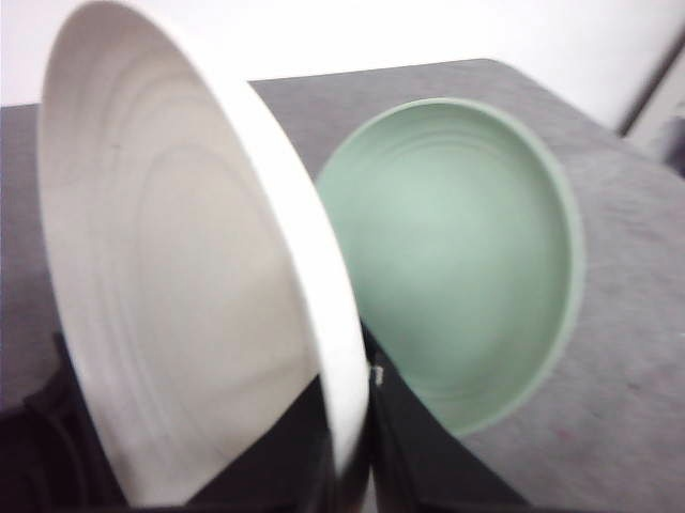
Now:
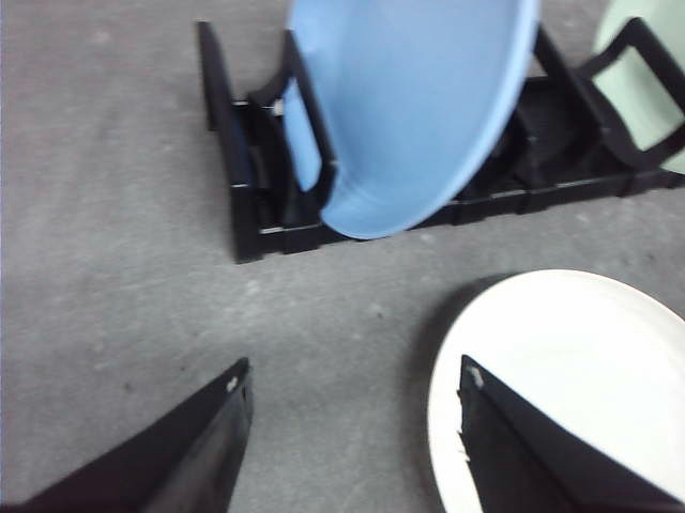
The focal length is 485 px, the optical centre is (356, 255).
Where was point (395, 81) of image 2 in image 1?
out of view
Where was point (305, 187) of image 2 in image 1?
out of view
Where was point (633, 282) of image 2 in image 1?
out of view
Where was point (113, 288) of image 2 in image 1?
out of view
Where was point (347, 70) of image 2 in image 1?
out of view
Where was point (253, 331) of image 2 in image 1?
out of view
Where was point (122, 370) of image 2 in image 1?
out of view
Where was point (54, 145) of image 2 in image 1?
out of view
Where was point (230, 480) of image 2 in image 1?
on the gripper
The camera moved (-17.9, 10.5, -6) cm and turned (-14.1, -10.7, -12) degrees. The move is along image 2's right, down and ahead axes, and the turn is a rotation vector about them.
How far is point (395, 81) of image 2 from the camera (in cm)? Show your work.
Match in image 1: out of view, so can't triangulate
Depth ≈ 28.6 cm
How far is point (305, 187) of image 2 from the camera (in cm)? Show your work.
Match in image 1: out of view, so can't triangulate
Depth ≈ 31.4 cm
